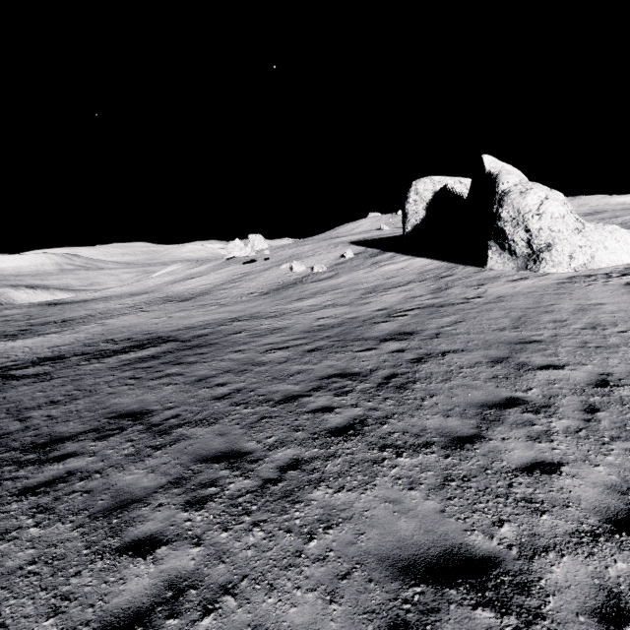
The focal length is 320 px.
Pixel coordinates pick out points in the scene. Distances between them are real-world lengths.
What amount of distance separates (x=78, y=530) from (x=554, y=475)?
703 cm

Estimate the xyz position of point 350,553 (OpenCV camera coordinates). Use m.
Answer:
(0.43, 2.86, 3.78)

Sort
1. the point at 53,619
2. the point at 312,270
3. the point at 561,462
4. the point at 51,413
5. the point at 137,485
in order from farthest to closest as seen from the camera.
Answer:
the point at 312,270, the point at 51,413, the point at 137,485, the point at 561,462, the point at 53,619

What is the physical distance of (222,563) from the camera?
12.6 feet

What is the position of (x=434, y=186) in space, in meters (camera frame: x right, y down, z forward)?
(11.06, -11.88, 29.12)

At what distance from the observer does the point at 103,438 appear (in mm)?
7492

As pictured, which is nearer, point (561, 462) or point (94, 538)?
point (94, 538)

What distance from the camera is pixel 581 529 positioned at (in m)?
3.75

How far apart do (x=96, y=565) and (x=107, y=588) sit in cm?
47

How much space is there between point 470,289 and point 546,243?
5.11 metres

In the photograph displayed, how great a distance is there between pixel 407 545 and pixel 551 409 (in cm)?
442

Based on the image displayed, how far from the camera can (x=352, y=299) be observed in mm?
20484

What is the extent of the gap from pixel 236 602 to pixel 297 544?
2.91ft

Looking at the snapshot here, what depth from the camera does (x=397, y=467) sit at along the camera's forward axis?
203 inches

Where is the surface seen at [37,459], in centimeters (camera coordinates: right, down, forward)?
(-607, 316, 690)

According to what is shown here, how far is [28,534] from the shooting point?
470cm

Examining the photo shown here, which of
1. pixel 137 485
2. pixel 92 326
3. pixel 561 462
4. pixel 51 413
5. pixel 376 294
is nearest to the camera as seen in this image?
pixel 561 462

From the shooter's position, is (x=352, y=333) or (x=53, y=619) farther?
(x=352, y=333)

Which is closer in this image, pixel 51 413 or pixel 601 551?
pixel 601 551

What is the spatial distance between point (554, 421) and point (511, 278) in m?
14.2

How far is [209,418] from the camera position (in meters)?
7.71

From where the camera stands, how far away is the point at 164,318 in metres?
28.8

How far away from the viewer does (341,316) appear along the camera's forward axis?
16891mm
